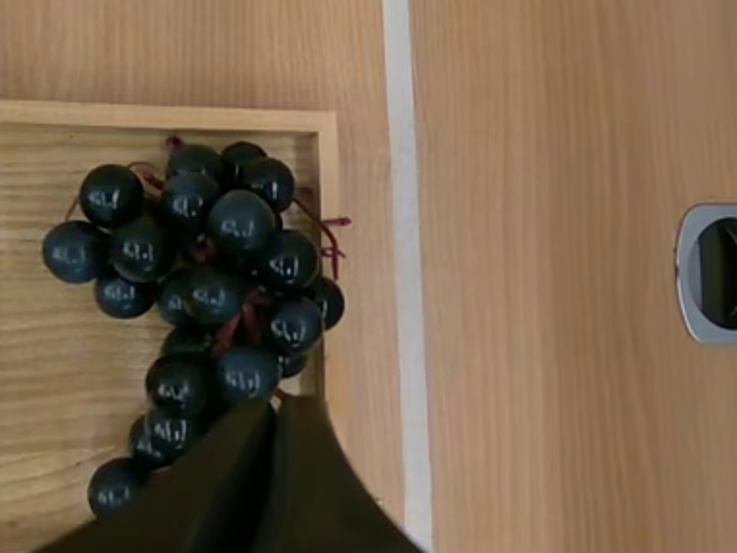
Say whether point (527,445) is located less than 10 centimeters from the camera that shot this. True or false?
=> False.
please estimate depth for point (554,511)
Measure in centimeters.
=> 34.0 centimeters.
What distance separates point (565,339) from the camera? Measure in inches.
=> 13.5 inches.
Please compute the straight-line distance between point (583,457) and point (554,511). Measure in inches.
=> 1.1 inches.
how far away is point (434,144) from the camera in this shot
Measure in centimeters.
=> 32.2 centimeters.
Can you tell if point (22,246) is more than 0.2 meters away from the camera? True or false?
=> True.
